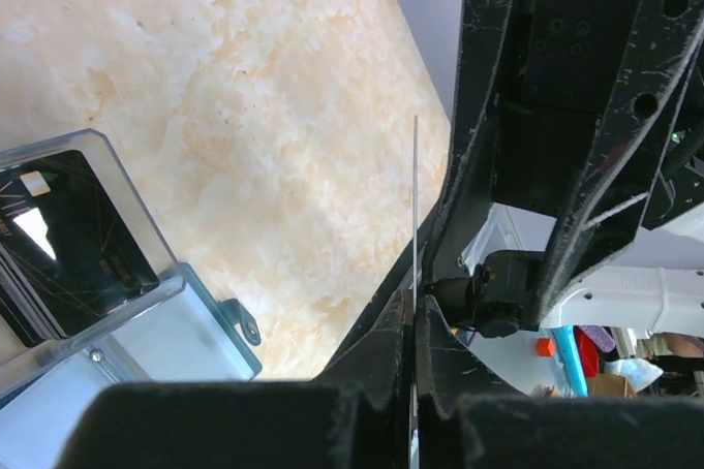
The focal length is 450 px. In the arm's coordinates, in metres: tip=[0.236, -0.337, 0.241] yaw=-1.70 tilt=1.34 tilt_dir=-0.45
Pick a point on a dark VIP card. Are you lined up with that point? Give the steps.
Dark VIP card: at (41, 201)
Spot straight below the gripper: (124, 343)
Gap right in the picture: about -0.065 m
Gap up in the picture: about 0.060 m
Picture right, in the arm's axes = (cos(yaw), sin(yaw)) = (cos(-1.70), sin(-1.70)) = (-0.129, -0.992)
Picture up, in the arm's axes = (-sin(yaw), cos(yaw)) = (0.992, -0.129)
Move = gap right * picture right + gap up * picture up = -0.065 * (-0.129, -0.992) + 0.060 * (0.992, -0.129) = (0.068, 0.057) m
New position = tip + move = (0.236, -0.337) + (0.068, 0.057) = (0.304, -0.280) m
Distance to move = sqrt(0.068^2 + 0.057^2) = 0.089 m
Lined up (within 0.02 m)? 0.089 >= 0.02, so no
